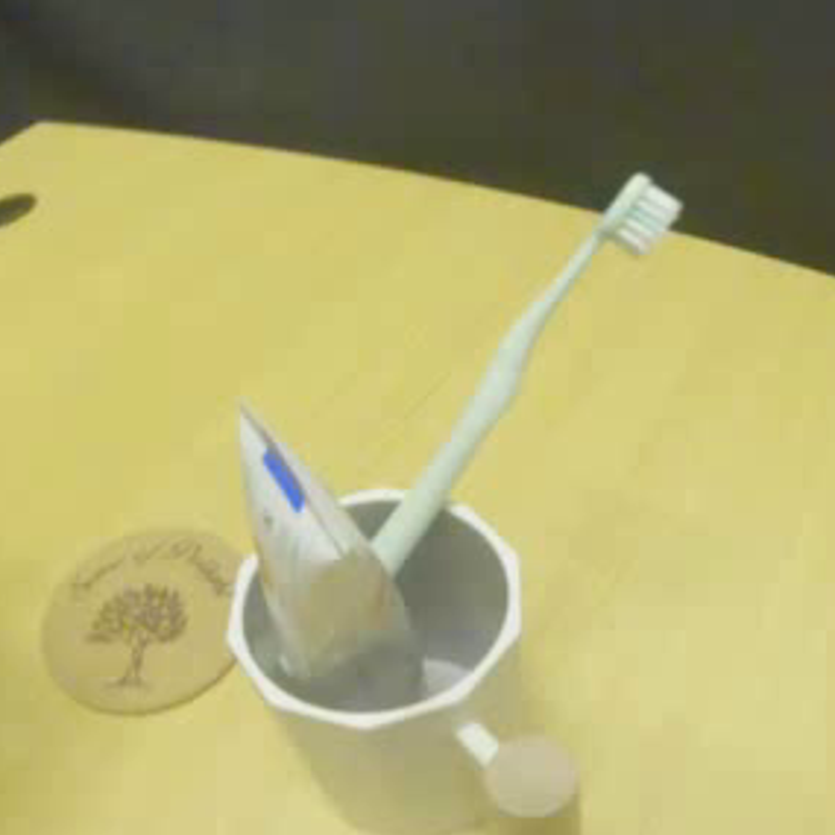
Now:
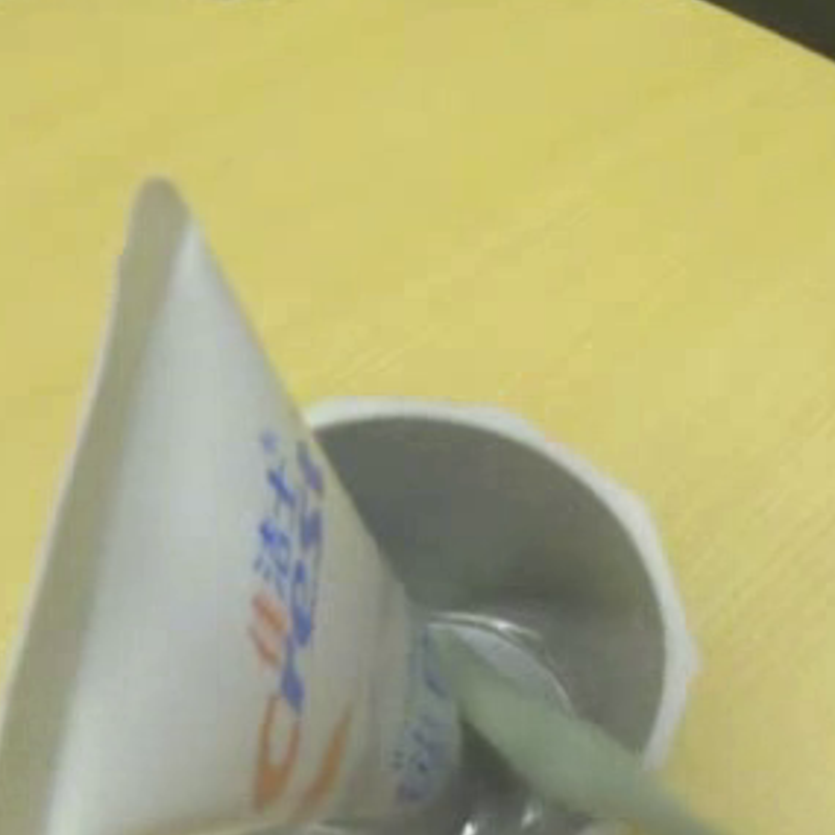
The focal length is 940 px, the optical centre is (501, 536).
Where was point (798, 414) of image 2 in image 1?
[377, 383]
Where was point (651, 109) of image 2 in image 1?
[274, 236]
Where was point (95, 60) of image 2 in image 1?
out of view
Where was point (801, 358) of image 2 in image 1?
[377, 353]
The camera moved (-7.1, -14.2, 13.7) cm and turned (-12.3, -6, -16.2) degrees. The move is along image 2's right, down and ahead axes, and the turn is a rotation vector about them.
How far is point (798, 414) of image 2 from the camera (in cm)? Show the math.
Same point in image 1: (377, 383)
Lens distortion: too large to triangulate
Depth by eye ~ 29.1 cm
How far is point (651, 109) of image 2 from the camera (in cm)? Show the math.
Same point in image 1: (274, 236)
Lens distortion: too large to triangulate
Depth by eye ~ 36.5 cm
